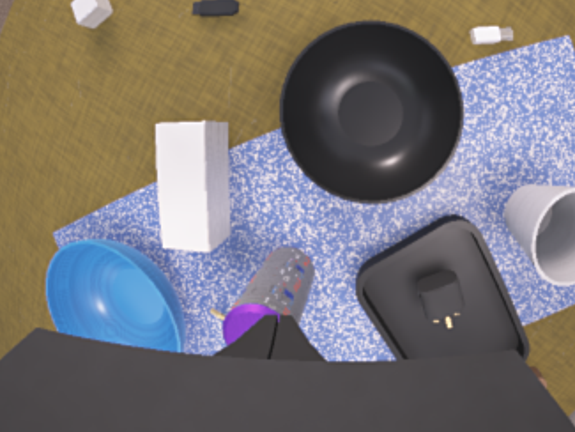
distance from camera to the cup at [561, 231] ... 285 millimetres.
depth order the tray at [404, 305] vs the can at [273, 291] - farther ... The tray.
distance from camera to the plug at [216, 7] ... 317 millimetres.
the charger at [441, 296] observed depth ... 312 millimetres.
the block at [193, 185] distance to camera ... 311 millimetres.
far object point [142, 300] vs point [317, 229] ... Point [142, 300].
